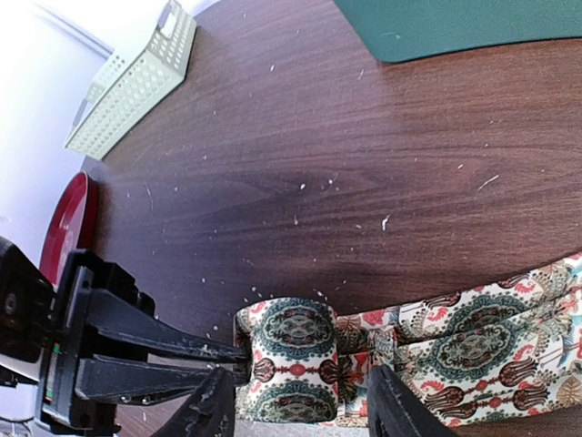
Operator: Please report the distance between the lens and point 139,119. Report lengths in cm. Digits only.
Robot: 44.6
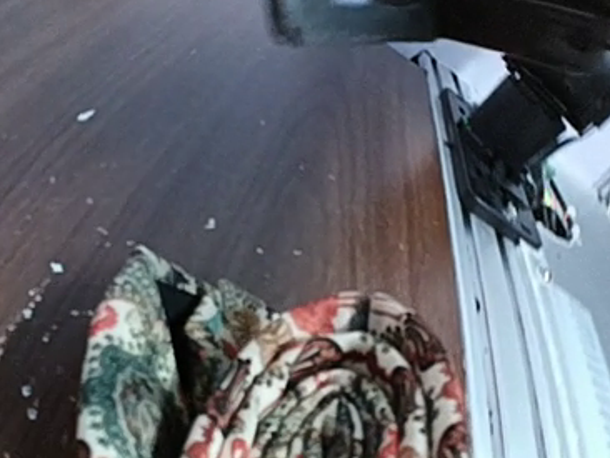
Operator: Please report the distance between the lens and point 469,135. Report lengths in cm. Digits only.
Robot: 40.1
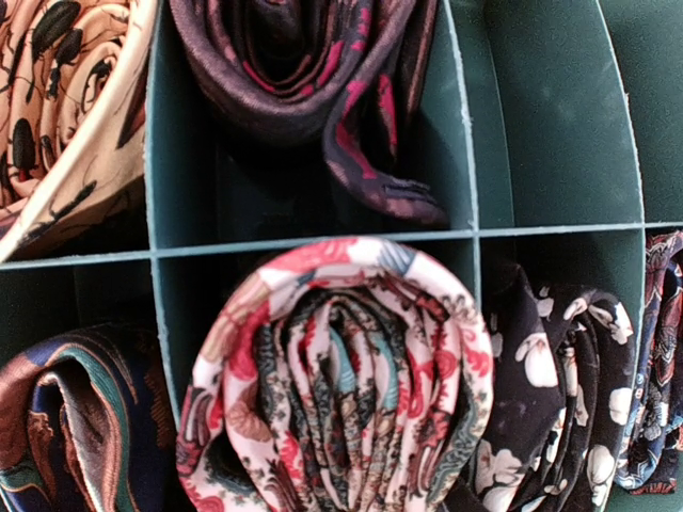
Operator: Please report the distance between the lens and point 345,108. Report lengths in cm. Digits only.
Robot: 6.2
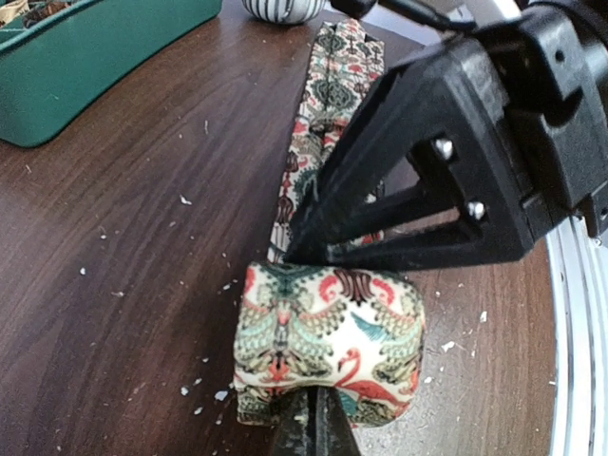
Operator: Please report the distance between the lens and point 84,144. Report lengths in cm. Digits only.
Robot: 17.1
